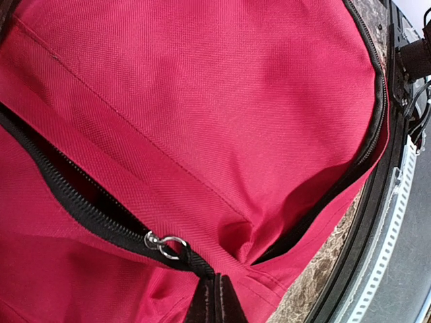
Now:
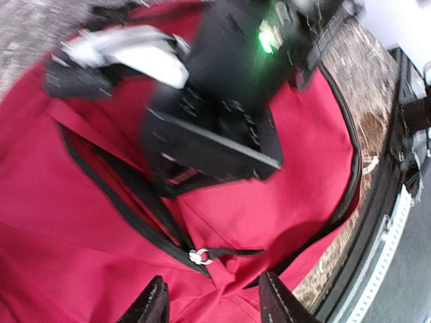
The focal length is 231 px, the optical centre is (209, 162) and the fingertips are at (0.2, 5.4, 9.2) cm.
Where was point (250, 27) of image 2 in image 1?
out of view
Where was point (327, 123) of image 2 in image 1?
[341, 36]
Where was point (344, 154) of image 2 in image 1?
[365, 76]
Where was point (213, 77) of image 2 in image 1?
out of view
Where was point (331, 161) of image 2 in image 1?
[351, 84]
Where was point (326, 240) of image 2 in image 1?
[351, 189]
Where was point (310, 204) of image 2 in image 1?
[327, 143]
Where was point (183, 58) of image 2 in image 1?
out of view
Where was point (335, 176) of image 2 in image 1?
[357, 105]
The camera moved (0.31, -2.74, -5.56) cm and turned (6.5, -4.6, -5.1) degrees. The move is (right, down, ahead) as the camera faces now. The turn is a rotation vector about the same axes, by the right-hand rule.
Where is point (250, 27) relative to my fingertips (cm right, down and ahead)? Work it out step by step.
Same point in image 1: out of view, so can't triangulate
Depth ≈ 7.9 cm
Right of the camera ≈ 1.6 cm
Down from the camera ≈ -5.3 cm
Offset = (right, down, depth) − fingertips = (1.6, -5.3, 7.9) − (0.2, 5.4, 9.2) = (1.4, -10.7, -1.3) cm
Between the fingers? no
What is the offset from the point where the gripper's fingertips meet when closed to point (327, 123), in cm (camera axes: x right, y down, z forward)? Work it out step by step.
Same point in image 1: (341, 36)
Lens distortion: too large to triangulate
Depth ≈ 17.6 cm
Right of the camera ≈ 9.9 cm
Down from the camera ≈ -3.3 cm
Offset = (right, down, depth) − fingertips = (9.9, -3.3, 17.6) − (0.2, 5.4, 9.2) = (9.7, -8.7, 8.4) cm
Between the fingers? no
